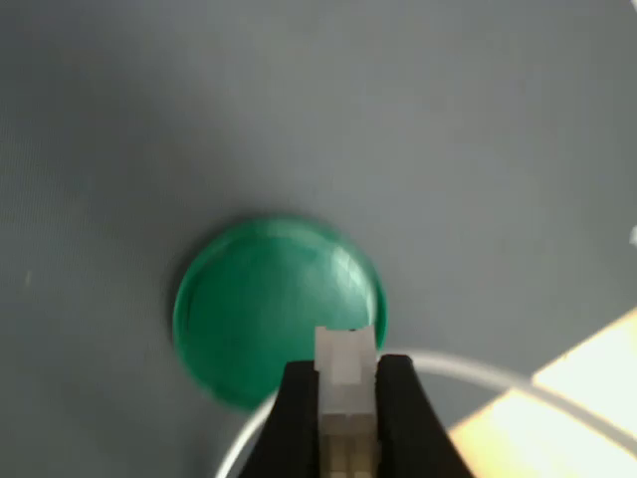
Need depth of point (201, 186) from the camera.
Close to 23.4 cm.

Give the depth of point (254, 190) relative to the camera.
Its depth is about 23.6 cm.

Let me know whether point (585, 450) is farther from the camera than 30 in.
no

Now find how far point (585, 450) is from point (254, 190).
approx 19.5 cm

